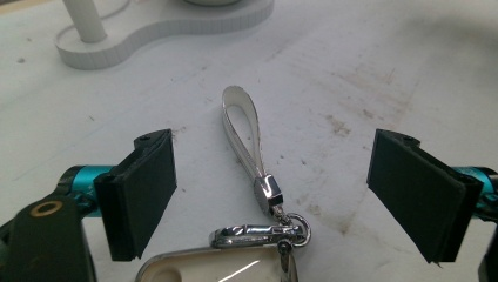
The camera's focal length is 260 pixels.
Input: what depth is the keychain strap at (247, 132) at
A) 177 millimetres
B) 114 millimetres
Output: A) 177 millimetres
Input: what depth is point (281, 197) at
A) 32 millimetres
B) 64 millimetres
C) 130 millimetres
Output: C) 130 millimetres
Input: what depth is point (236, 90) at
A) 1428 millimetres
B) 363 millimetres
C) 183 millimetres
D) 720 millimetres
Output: C) 183 millimetres
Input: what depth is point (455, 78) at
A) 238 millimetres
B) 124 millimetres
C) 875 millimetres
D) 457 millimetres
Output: A) 238 millimetres
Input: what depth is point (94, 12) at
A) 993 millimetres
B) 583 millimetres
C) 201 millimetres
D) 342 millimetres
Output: C) 201 millimetres
